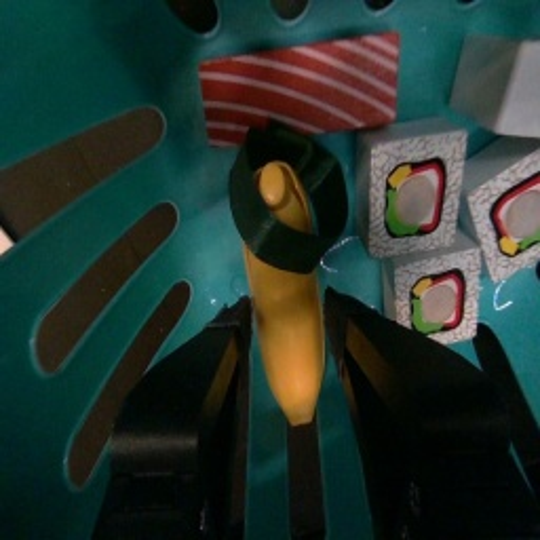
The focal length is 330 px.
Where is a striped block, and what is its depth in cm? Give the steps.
Position in the image: (340, 85)
Edges: (205, 105), (395, 77)
Span in the image = sqrt((395 - 205)^2 + (105 - 77)^2) = 192 px
Physical span ≈ 7.2 cm
Depth = focal length * physical span / span in the image = 330 * 7.2 / 192 = 12.4 cm
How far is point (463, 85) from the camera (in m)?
0.127
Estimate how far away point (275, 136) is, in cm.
12.8
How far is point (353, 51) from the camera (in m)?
0.119
